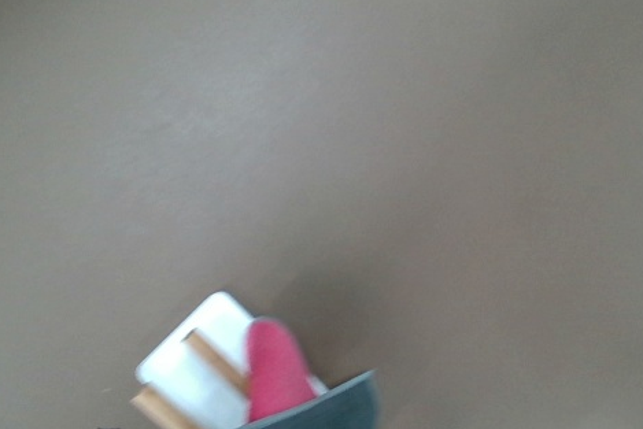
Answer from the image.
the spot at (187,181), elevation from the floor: 0.0 centimeters
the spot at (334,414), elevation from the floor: 29.1 centimeters
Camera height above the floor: 48.8 centimeters
